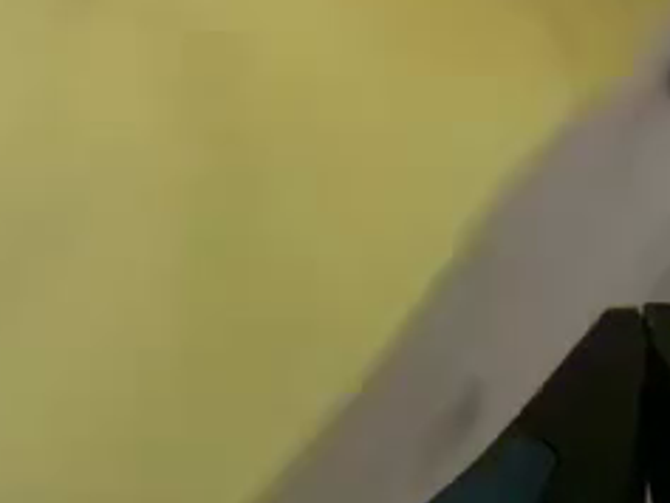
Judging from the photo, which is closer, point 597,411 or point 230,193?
point 597,411

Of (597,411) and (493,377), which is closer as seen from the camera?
(597,411)

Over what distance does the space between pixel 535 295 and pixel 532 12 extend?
0.05 meters

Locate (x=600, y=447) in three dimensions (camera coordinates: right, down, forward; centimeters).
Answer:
(2.0, 1.5, 6.8)

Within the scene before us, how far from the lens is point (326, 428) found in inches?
5.69

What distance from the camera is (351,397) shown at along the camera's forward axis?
14.6cm

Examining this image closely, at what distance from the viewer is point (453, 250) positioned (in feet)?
0.50

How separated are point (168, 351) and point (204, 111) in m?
0.04

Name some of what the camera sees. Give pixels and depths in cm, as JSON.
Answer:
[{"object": "yellow towel", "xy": [122, 94], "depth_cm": 14.1}]

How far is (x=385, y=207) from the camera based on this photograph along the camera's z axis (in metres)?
0.15

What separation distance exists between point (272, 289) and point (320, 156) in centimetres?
2.2

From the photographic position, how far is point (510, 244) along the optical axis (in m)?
0.15

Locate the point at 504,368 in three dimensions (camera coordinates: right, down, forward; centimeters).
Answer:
(2.8, 1.9, 15.0)

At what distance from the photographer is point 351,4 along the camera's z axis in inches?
5.81

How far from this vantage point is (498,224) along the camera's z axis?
15.3 centimetres

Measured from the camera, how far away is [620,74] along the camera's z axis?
16.0 cm

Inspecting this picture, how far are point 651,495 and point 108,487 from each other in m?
0.08

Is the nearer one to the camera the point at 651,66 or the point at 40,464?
the point at 40,464
